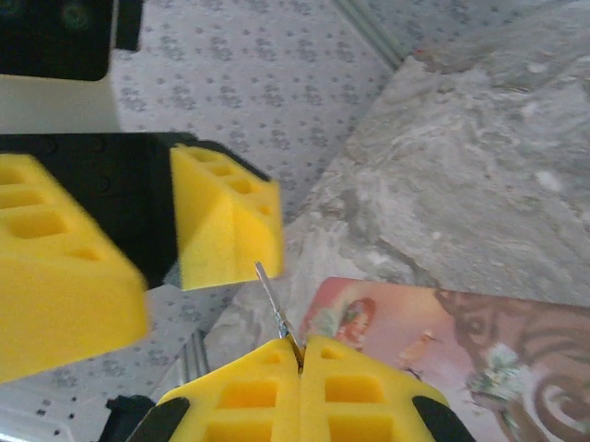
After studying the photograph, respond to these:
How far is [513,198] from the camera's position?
341 millimetres

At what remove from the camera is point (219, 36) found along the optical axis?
26.27 inches

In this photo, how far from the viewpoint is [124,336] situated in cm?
7.2

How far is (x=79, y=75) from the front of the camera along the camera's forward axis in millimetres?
125

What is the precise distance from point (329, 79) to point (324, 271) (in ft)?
1.443

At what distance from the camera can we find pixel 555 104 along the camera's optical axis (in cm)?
36.5

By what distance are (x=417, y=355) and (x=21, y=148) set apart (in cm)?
22.6

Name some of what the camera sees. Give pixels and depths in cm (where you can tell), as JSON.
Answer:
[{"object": "pink box", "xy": [442, 341], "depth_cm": 21.7}, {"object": "key", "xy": [275, 304]}]

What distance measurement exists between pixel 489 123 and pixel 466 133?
0.030 meters

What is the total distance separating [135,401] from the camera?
44.1cm

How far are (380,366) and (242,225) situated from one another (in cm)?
5.9

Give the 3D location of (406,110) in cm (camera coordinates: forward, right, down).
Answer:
(60.1, 18.4, -18.5)

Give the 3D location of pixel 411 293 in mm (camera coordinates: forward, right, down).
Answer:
(257, 82, 51)

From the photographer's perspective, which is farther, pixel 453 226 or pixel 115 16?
pixel 453 226

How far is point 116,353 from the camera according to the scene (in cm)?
72.8

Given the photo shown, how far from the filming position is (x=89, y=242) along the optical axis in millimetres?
76

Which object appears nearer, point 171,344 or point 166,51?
point 166,51
